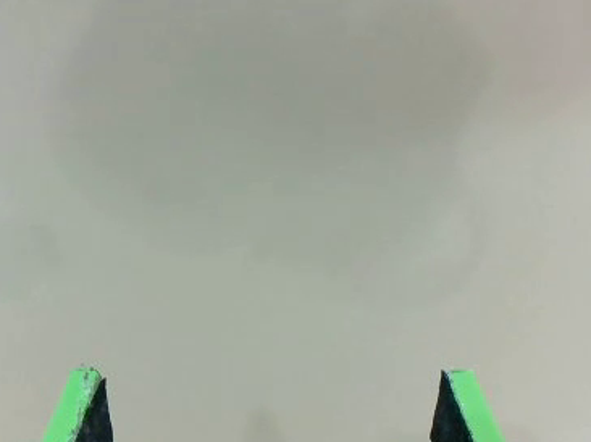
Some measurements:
From this vantage point, how far off is pixel column 68, row 112? [millimetres]
280 mm
Camera-to-pixel column 47, row 383 range? [millimetres]
254 mm
Depth estimate for pixel column 473, row 263, please. [millimetres]
311 mm
